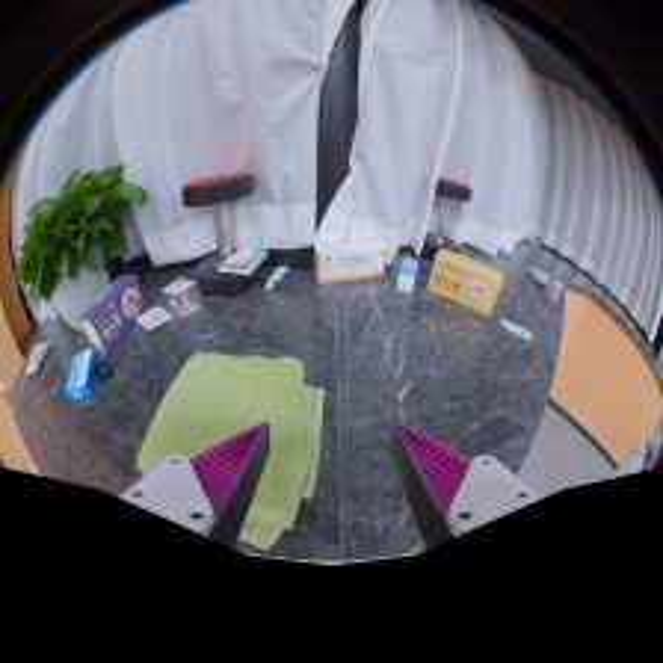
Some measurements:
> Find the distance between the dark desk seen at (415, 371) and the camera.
About 40.5 cm
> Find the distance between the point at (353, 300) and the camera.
About 55.6 cm
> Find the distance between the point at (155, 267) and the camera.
About 67.1 cm
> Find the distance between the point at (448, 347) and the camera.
About 45.1 cm
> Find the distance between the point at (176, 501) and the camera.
About 6.3 cm
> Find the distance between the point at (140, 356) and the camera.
About 39.2 cm
